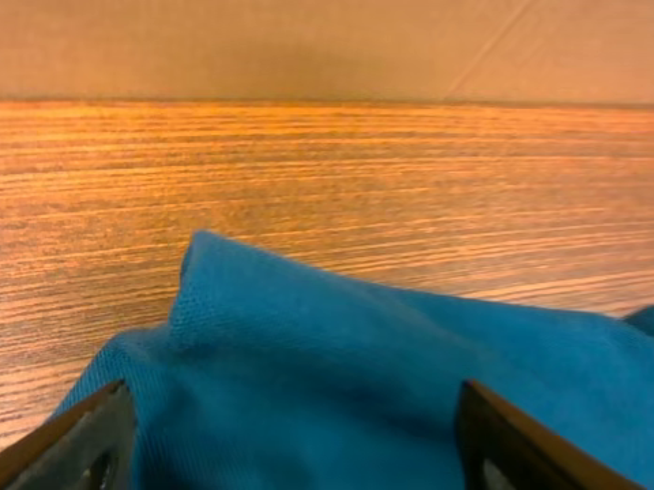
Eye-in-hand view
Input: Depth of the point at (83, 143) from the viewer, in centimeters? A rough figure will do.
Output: 15 cm
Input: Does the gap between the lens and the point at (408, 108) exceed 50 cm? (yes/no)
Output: no
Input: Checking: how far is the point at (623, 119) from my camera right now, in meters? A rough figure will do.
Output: 0.27 m
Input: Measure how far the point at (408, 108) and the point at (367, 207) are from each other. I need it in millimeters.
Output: 65 mm
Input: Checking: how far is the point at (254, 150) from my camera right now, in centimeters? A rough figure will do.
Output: 17 cm
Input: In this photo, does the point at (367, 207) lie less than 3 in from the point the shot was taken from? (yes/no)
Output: no
